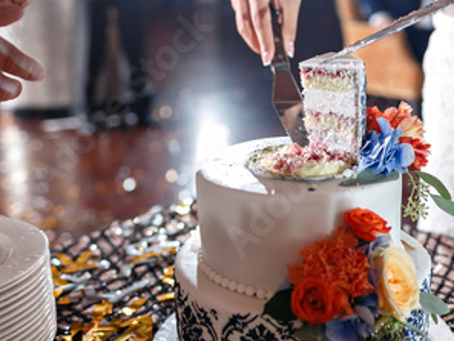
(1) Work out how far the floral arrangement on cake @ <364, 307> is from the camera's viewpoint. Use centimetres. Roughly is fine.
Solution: about 91 centimetres
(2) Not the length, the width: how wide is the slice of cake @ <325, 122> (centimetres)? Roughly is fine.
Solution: about 6 centimetres
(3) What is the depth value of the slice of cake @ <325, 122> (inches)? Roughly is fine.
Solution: about 41 inches
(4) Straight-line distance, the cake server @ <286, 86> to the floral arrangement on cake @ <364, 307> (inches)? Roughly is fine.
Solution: about 13 inches
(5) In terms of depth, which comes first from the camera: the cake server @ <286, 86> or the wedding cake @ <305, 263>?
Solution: the wedding cake
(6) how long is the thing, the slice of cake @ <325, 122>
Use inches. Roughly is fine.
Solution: about 5 inches
